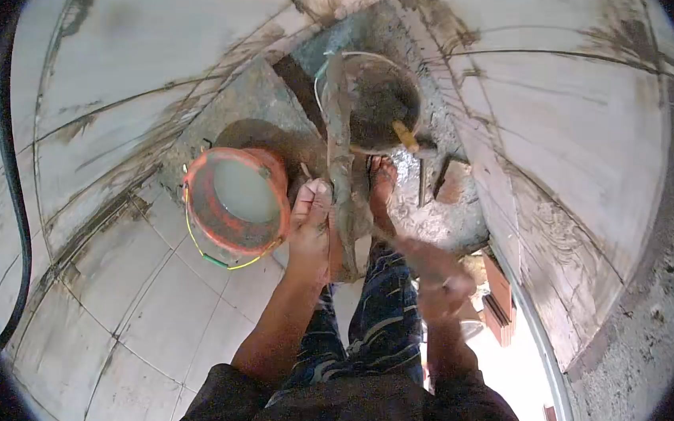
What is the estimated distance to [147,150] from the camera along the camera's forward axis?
503 mm

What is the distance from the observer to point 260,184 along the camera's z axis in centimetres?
61.4

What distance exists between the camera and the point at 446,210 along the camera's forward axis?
99.8 cm

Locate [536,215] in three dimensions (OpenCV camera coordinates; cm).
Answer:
(42.5, 1.5, 39.2)

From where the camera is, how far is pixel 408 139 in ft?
1.97

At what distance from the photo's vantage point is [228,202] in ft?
2.07

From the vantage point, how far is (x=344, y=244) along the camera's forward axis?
28.8cm

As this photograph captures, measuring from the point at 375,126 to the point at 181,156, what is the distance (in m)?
0.65

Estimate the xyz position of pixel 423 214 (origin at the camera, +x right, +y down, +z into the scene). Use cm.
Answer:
(37.8, 2.0, 102.9)

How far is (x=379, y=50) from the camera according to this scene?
0.69 metres

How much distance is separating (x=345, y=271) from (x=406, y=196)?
2.511ft

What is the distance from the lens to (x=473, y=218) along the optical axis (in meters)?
0.98

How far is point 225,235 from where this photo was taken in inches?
25.31

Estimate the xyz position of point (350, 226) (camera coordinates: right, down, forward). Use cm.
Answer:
(1.6, 1.9, 29.3)

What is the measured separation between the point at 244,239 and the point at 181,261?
32.4 centimetres

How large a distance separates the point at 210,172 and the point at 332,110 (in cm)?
43.2

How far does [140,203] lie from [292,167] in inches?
24.06
